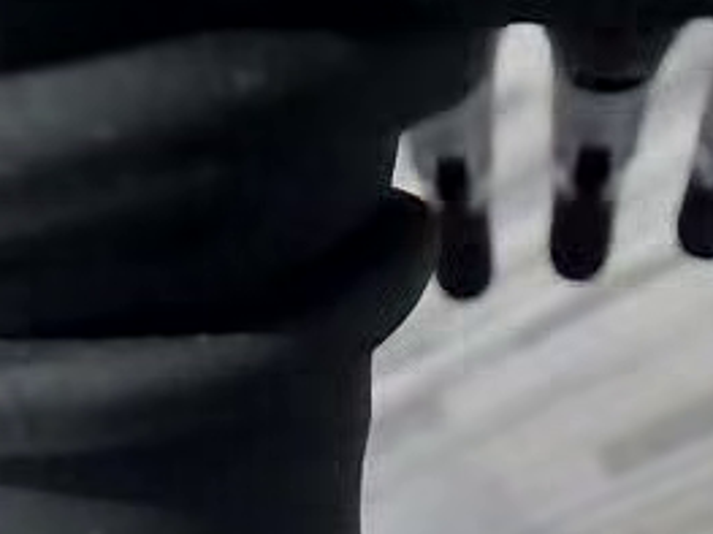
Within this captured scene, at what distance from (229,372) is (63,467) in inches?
0.60

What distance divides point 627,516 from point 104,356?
22.53 inches

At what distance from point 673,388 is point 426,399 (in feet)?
0.70

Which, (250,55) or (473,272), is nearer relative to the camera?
(250,55)

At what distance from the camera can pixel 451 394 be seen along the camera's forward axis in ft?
2.22

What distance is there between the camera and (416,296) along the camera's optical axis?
69mm

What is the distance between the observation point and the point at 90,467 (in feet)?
0.21

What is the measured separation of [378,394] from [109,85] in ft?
2.23

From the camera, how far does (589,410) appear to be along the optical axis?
600 millimetres

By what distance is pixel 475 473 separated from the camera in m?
0.64

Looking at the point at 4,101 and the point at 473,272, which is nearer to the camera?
the point at 4,101

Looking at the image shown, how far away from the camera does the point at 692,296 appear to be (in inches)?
22.69

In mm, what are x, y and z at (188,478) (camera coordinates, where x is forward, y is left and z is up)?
(65, 13, -16)

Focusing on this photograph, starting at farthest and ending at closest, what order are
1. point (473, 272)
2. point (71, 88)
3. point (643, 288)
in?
point (643, 288), point (473, 272), point (71, 88)

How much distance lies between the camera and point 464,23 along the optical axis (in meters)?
0.07

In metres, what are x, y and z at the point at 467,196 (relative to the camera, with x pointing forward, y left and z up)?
(0.164, -0.022, 0.014)

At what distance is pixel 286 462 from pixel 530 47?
70.7 centimetres

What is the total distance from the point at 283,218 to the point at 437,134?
0.314 feet

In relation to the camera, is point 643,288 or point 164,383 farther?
point 643,288

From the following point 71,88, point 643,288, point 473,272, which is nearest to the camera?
point 71,88

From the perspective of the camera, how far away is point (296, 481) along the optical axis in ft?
0.23

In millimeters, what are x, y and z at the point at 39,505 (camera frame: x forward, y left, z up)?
(68, 24, -19)

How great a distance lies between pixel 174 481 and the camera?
65 mm
